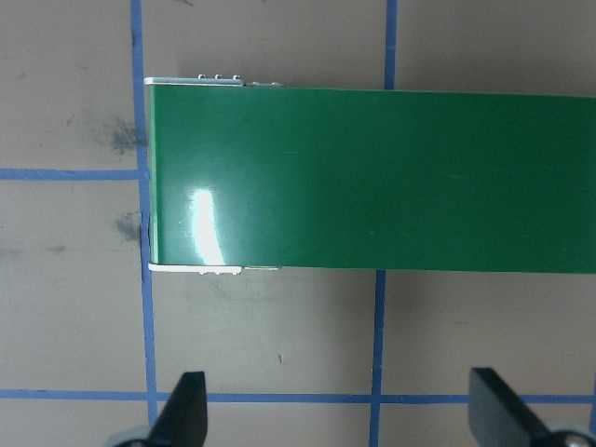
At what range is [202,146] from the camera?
1.182ft

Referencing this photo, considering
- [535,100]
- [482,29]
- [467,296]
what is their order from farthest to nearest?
1. [467,296]
2. [482,29]
3. [535,100]

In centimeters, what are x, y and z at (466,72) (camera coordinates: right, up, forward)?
(15.8, 14.5, 41.8)

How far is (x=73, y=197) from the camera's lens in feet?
1.423

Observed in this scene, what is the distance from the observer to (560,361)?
1.509 feet

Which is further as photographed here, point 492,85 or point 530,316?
point 530,316

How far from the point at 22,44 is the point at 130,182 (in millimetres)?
165

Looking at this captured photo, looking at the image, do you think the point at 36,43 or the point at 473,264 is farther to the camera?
the point at 36,43

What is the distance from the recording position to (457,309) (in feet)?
1.480

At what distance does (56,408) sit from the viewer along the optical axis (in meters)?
0.466

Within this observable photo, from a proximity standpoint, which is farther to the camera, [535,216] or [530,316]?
[530,316]

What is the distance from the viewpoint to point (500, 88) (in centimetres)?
42.0

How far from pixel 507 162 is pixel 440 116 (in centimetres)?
7.0

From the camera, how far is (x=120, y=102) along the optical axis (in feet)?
1.381

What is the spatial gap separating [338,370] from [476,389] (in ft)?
1.114

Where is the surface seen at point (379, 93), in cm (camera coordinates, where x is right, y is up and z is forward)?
(6.3, 10.5, 35.5)

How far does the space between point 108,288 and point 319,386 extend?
0.807 ft

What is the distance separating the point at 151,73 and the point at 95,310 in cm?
25.0

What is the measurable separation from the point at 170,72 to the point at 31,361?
0.340m

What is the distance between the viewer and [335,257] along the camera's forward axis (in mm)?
374

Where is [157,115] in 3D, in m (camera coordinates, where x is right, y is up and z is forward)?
(-0.120, 0.087, 0.355)

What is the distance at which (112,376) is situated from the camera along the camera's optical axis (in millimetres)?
461

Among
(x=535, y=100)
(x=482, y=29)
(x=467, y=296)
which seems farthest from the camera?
(x=467, y=296)
